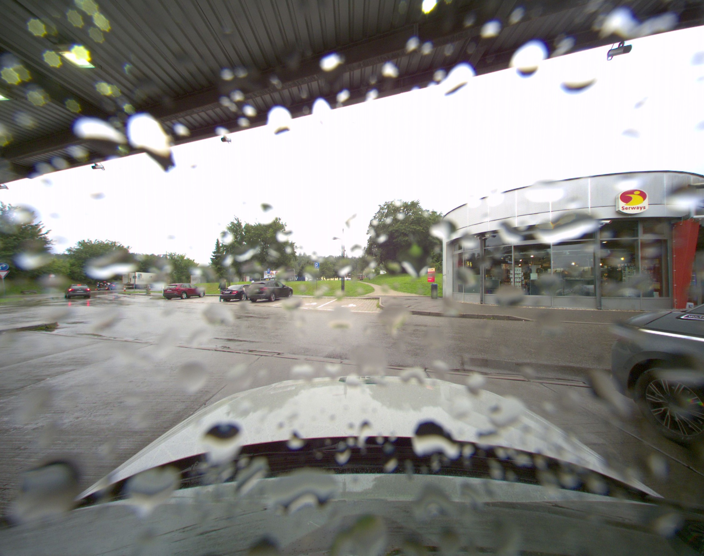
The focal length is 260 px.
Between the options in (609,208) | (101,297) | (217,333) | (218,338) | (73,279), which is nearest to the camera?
(218,338)

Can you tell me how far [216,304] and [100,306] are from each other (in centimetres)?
3806

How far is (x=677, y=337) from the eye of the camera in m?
2.39

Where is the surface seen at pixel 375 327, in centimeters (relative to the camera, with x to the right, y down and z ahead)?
(58, 156, 821)

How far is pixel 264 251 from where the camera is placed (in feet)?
189

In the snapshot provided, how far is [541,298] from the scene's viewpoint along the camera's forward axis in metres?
11.8

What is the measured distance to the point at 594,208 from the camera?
10680 millimetres

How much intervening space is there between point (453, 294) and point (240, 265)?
2044 inches

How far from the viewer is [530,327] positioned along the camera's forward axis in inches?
316

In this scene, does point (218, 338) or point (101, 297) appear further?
point (101, 297)

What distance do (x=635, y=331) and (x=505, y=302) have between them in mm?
11078

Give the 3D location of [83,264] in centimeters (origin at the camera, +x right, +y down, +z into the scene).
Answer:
(-5551, -251, 5351)

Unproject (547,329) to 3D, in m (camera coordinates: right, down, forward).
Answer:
(5.45, 1.52, 7.55)

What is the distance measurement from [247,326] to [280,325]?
3.70ft

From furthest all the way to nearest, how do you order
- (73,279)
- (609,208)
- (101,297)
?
(73,279) → (101,297) → (609,208)

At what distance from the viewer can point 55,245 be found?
44.2m

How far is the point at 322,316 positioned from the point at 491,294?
8683 mm

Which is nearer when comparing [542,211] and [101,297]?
[542,211]

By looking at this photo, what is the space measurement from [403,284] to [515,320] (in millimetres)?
19466

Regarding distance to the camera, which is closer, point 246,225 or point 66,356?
point 66,356

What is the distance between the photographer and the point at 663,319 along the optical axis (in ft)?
8.29

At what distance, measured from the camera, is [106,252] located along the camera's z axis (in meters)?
59.5

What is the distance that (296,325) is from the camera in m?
8.84
